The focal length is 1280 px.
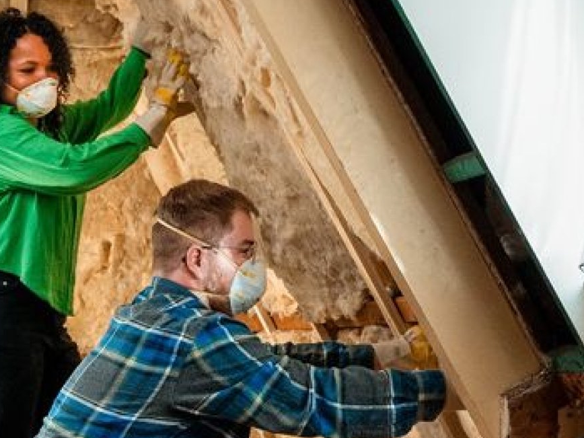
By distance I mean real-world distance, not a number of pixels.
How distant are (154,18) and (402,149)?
1.16 m

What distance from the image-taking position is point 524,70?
187cm

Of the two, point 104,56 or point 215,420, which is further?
point 104,56

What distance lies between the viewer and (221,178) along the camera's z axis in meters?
3.30

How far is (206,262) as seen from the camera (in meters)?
2.10

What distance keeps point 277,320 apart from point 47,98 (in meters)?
1.01

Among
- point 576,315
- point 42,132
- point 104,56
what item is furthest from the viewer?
point 104,56

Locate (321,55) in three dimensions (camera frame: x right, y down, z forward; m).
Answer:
(0.04, -0.25, 1.99)

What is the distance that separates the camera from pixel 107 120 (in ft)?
9.81

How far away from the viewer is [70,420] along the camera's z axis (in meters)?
1.95

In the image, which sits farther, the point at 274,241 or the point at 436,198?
the point at 274,241

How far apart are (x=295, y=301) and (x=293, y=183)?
1.66 feet

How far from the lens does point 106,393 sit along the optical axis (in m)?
1.92

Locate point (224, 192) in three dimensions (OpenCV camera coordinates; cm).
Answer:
(-11, -4, 213)

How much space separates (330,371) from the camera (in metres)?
1.92

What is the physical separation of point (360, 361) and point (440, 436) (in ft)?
0.70

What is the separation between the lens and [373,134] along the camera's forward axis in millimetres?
2003

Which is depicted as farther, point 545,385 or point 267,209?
point 267,209

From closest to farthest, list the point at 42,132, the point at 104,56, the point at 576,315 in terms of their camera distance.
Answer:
the point at 576,315 → the point at 42,132 → the point at 104,56

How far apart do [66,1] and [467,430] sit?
2.03 m

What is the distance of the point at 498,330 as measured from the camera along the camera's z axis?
2.02 meters

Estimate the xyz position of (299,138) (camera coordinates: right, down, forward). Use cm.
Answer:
(1, -15, 234)

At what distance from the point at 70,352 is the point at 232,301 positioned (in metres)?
0.74
